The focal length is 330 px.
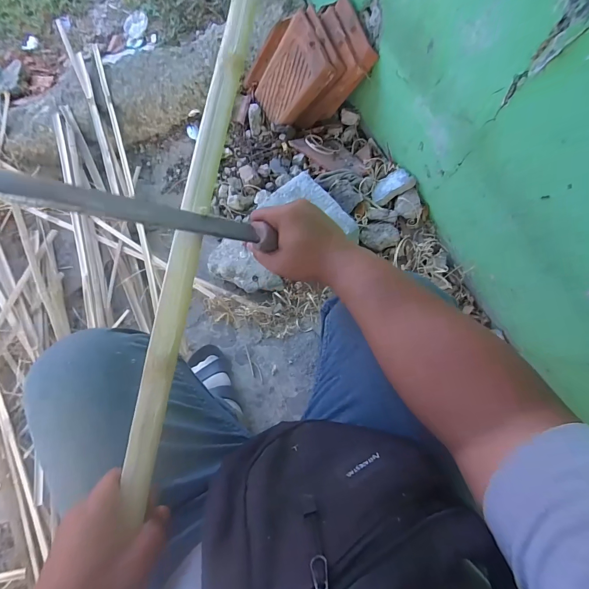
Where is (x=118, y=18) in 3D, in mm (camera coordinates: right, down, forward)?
(-917, -1436, 1710)

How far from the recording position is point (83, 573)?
0.800 feet

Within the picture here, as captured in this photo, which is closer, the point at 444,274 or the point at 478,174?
the point at 478,174

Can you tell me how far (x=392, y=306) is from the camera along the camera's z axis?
0.314 metres

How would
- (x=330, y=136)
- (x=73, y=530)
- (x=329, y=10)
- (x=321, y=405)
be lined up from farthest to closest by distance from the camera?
(x=330, y=136) → (x=329, y=10) → (x=321, y=405) → (x=73, y=530)

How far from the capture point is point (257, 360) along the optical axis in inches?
30.99

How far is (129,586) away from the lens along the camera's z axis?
0.256 metres

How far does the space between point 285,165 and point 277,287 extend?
356 millimetres

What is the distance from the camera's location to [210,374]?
70.8 cm

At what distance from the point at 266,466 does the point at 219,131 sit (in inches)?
12.95

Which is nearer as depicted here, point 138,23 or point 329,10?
point 329,10

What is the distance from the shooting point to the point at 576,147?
1.481ft

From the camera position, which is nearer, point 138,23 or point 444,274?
point 444,274

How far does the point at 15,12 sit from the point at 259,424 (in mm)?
2363

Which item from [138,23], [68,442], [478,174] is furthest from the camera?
[138,23]

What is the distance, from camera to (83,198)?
0.820ft

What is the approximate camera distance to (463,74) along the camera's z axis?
1.896 feet

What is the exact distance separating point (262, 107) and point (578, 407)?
1050 mm

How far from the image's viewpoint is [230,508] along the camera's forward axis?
24.4 centimetres

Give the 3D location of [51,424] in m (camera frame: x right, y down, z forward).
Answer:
(-0.244, 0.131, 0.330)

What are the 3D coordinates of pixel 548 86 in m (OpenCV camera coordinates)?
(0.362, -0.296, 0.469)

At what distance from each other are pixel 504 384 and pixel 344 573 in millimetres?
185

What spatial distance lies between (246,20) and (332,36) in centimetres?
53.3
